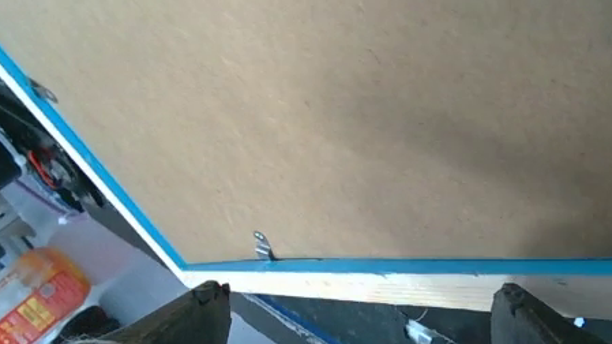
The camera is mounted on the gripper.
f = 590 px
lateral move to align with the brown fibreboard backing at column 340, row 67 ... left: 0.4cm
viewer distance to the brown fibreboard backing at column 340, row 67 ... 15.5cm
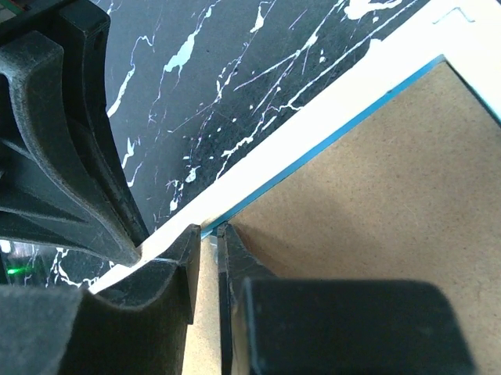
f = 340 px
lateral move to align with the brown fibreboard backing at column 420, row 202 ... right: 6.6cm
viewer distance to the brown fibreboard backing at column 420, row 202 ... 10.0cm
